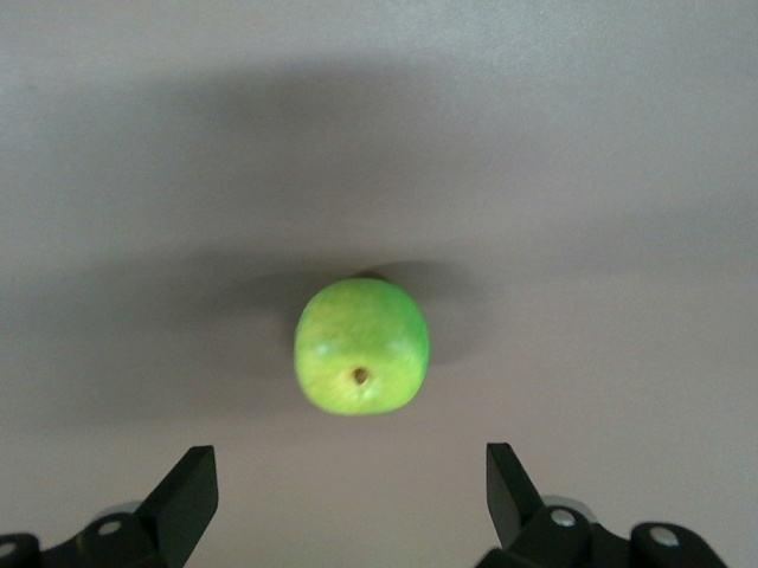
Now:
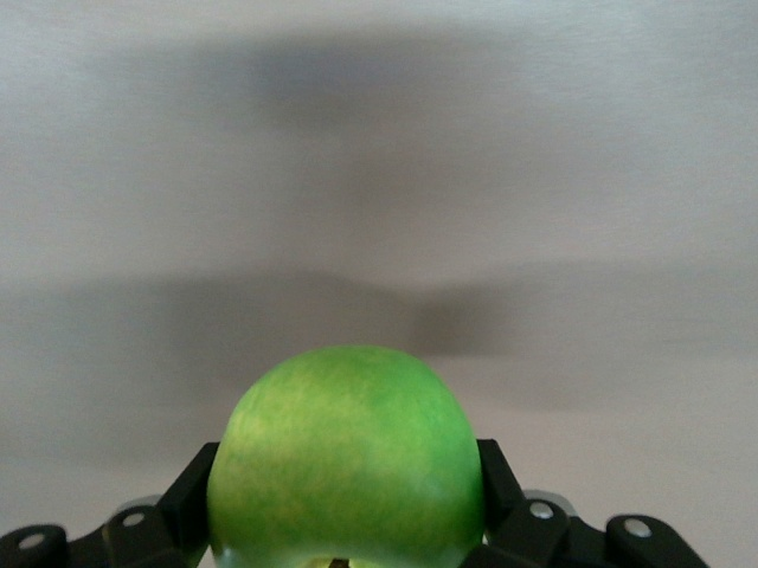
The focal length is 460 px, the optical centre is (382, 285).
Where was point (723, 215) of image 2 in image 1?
[475, 216]
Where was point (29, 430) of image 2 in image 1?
out of view
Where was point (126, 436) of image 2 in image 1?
[80, 413]
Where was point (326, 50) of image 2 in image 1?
[207, 122]
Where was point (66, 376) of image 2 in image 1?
[29, 367]
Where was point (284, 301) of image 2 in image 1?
[197, 293]
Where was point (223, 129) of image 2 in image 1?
[142, 174]
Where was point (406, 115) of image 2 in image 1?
[265, 161]
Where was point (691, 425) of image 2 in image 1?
[492, 361]
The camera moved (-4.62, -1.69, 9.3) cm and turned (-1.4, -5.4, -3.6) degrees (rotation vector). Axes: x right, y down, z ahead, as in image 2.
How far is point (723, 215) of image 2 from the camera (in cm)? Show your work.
Same point in image 1: (475, 216)
Lens distortion: small
With the camera's turn undone = (475, 216) rotated by (1.4, 5.4, 3.6) degrees = (526, 210)
Shift in x = 526 - 723 = -197 px
Pixels from centre = 526 - 382 = 144 px
Depth = (focal length · move right - pixels from centre · move ahead) / shift = (460 · (-4.62) - 144 · 9.3) / (-197) = (-2125.2 - 1339.2) / (-197) = -3464.4 / (-197) = 17.6 cm
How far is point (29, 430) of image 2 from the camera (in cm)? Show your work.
Same point in image 1: out of view, so can't triangulate
Estimated depth ≈ 28.8 cm
